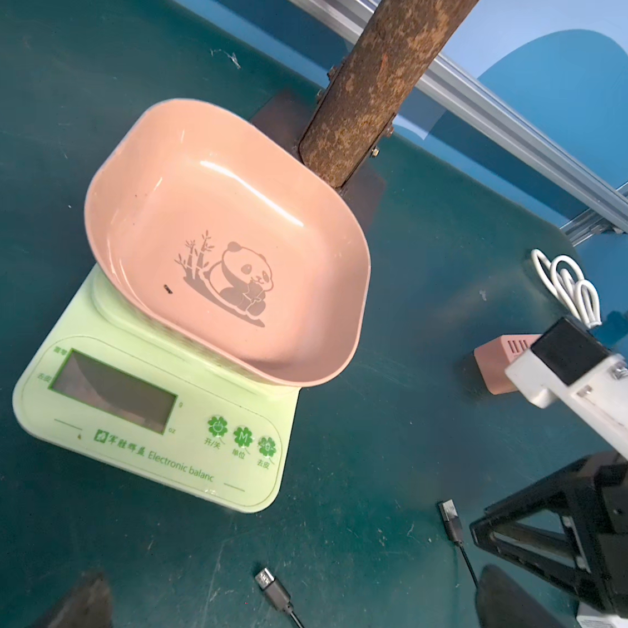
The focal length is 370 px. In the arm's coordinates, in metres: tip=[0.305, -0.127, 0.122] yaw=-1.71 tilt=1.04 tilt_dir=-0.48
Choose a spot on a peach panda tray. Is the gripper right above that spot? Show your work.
Peach panda tray: at (228, 244)
Going straight down, the gripper lands at: (180, 571)
Gap right in the image ≈ -0.005 m (measured in the arm's xy plane; from this camera angle, the point appears right of the landing spot)
Gap up in the image ≈ 0.159 m
Image right, in the arm's axes = (cos(yaw), sin(yaw)) = (cos(-1.71), sin(-1.71)) = (-0.139, -0.990)
Image up, in the arm's axes = (-sin(yaw), cos(yaw)) = (0.990, -0.139)
Move = gap right × image right + gap up × image up = -0.005 × (-0.139, -0.990) + 0.159 × (0.990, -0.139) = (0.158, -0.017) m
Goal = tip + move = (0.305, -0.127) + (0.158, -0.017) = (0.463, -0.144) m
Length of the move = √(0.158² + (-0.017)²) = 0.159 m
Lined up (within 0.02 m)? 0.159 ≥ 0.02, so no
